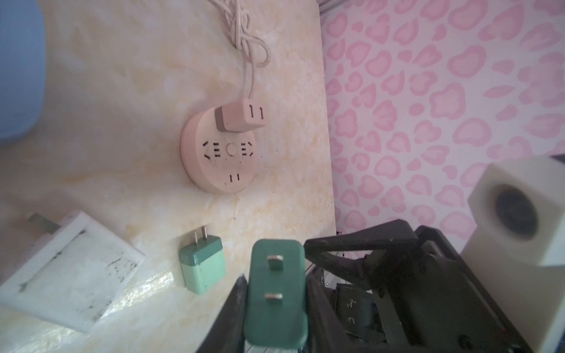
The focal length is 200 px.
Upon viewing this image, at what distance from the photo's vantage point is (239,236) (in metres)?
0.288

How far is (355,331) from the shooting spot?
312mm

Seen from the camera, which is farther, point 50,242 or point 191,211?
point 191,211

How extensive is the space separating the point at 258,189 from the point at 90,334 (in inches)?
9.01

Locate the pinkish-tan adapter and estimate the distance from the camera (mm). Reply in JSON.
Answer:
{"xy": [241, 117], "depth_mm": 207}

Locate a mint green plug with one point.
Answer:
(277, 284)

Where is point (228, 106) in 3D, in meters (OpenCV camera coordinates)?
(-0.052, -0.071, 0.215)

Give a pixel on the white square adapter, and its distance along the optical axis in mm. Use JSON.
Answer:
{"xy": [70, 268], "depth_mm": 125}

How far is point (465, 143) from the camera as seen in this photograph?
1.650ft

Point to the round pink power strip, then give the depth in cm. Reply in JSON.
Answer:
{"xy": [218, 159], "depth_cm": 23.0}

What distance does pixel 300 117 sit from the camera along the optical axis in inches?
18.52

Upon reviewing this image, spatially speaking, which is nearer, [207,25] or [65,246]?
[65,246]

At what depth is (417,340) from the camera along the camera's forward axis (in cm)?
11.5

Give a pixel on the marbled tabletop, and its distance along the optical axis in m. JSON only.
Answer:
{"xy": [123, 91], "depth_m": 0.179}

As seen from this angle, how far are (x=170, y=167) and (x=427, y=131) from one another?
0.633m

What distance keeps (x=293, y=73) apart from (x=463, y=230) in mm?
577

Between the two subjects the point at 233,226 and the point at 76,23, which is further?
the point at 233,226

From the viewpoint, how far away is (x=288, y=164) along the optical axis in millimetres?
415

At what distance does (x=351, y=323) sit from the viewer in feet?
1.055

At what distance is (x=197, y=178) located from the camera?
0.222 meters

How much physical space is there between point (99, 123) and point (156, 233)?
0.340 feet

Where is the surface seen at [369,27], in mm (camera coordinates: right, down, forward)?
(284, -423, 599)
